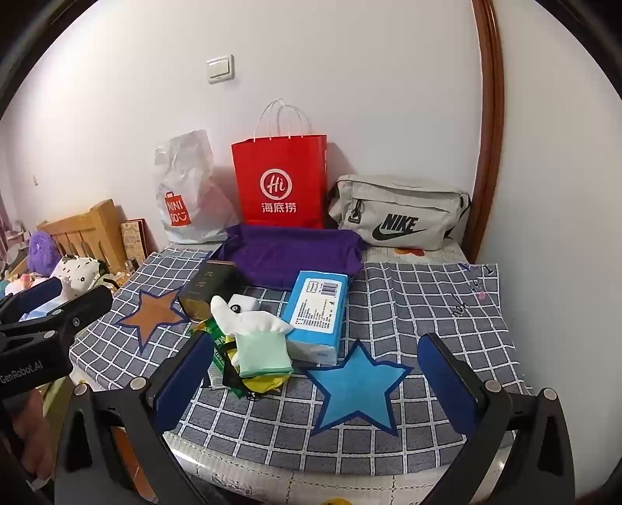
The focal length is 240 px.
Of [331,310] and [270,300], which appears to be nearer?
[331,310]

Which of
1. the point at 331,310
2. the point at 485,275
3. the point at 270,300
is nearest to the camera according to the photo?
the point at 331,310

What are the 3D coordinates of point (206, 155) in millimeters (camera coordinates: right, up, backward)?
(-287, 286, -532)

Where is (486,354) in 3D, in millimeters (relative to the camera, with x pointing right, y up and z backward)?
(298, -158, -320)

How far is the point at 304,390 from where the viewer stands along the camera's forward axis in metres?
0.311

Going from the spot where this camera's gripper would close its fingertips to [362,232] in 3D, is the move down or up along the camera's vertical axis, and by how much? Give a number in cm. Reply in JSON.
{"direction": "up", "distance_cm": 11.9}

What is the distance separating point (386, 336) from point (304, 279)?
17.6 cm

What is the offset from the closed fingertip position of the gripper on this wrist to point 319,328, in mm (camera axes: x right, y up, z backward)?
(3, -56, -209)

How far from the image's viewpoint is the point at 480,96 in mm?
458

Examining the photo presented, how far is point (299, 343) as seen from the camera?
12.89 inches

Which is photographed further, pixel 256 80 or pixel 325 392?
pixel 256 80

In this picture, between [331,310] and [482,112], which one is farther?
[482,112]

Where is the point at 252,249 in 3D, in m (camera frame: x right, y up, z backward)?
(-0.169, 0.040, -0.620)

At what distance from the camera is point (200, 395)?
29.5 centimetres

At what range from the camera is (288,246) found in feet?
2.041

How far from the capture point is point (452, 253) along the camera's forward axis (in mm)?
601

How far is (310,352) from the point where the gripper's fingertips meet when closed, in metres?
0.226

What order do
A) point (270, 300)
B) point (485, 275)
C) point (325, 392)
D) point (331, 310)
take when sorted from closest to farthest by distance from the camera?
point (325, 392)
point (331, 310)
point (270, 300)
point (485, 275)

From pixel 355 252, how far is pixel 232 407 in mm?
407

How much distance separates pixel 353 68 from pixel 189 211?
1.969 feet

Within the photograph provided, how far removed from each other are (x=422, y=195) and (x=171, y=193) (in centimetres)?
66.9

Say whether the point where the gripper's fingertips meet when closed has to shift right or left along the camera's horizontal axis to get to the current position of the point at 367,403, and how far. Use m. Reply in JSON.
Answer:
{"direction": "right", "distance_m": 0.070}

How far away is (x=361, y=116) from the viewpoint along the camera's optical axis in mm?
573

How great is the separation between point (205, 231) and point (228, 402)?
48.4 cm

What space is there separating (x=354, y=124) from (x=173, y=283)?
64.3cm

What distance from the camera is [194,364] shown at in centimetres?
8.3

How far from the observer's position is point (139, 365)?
0.320 m
